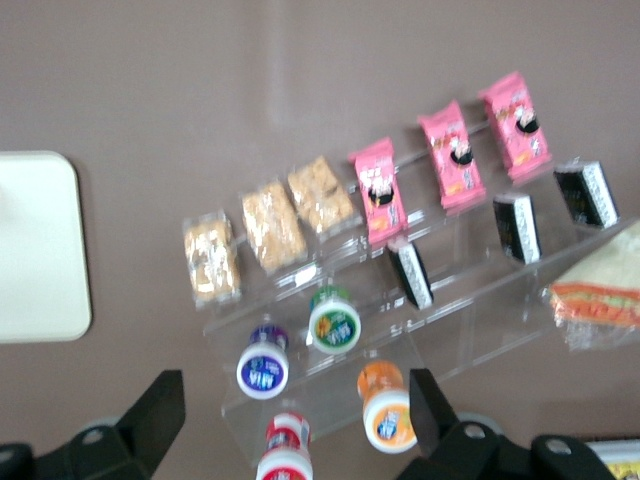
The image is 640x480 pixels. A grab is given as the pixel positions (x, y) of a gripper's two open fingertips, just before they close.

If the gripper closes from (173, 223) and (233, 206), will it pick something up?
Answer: No

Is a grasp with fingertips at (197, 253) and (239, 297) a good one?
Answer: No

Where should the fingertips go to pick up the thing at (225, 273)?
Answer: [[186, 273], [247, 255]]

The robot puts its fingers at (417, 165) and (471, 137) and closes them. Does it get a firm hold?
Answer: Yes

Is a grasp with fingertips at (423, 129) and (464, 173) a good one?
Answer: No

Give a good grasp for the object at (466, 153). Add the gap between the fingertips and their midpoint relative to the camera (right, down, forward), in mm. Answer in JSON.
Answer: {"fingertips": [[418, 171], [475, 150]], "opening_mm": 81, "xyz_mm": [165, -107, 517]}

